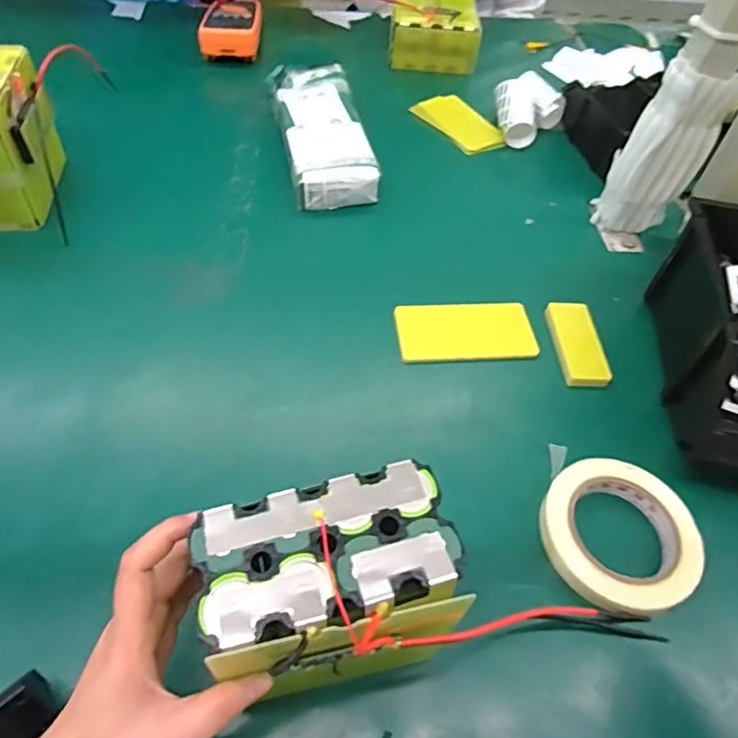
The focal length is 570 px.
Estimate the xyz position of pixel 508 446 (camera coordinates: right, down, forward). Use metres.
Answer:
(0.123, 0.067, 0.512)

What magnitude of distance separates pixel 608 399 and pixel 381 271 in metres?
0.27

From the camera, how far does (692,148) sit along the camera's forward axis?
596mm

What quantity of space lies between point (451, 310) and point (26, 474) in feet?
1.36

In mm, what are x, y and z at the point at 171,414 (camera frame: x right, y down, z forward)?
(-178, 40, 517)

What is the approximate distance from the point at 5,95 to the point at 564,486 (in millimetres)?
642

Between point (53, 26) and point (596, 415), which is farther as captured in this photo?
point (53, 26)

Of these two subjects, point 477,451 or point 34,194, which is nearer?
point 477,451

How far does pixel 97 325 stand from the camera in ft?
1.82

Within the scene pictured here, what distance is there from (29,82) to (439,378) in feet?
1.79

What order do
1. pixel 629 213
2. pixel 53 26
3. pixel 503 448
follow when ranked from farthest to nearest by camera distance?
pixel 53 26, pixel 629 213, pixel 503 448

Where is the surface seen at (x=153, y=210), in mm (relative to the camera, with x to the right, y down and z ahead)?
(-254, -188, 658)

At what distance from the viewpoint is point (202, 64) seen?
88.8 cm

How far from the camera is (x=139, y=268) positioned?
59.5 centimetres

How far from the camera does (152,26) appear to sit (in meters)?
0.96

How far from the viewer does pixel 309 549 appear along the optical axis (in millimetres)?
303

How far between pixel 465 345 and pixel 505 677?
285mm

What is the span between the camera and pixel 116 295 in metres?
0.57

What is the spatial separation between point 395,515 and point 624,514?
0.26 m

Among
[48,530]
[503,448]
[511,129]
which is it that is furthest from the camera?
[511,129]

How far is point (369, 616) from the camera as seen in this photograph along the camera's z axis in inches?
11.38

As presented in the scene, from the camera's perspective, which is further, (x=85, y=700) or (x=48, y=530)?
(x=48, y=530)

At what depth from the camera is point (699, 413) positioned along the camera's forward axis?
1.560ft
